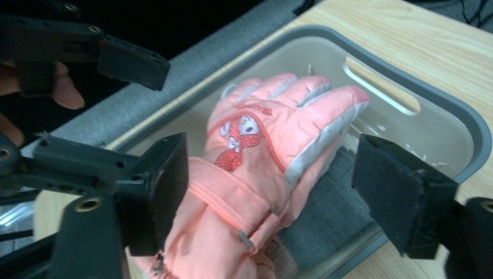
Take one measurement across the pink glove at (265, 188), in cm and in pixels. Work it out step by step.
Actual span ≈ 7.7 cm
Endpoints: (204, 155), (302, 208)
Span in pixels = √((302 - 204)² + (208 - 155)²) = 111 px
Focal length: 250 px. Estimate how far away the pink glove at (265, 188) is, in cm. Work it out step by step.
Depth = focal length · actual span / span in pixels = 250 · 7.7 / 111 = 17.3 cm
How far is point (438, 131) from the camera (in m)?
0.19
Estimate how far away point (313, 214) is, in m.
0.24
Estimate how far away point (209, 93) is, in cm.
25.5
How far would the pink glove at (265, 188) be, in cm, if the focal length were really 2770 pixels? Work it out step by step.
Depth = focal length · actual span / span in pixels = 2770 · 7.7 / 111 = 192.2 cm
